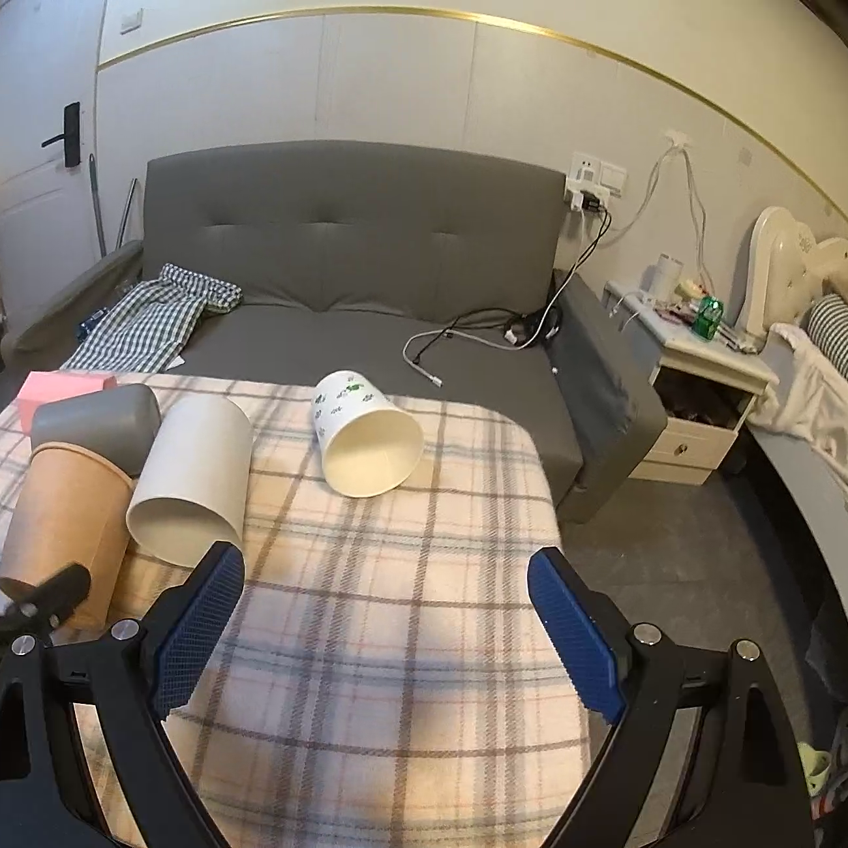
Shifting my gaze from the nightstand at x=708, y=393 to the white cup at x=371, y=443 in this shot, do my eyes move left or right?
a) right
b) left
b) left
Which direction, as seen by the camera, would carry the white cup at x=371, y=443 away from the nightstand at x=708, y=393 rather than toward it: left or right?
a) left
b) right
a) left
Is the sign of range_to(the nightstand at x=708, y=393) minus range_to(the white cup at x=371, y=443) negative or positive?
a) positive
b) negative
a) positive
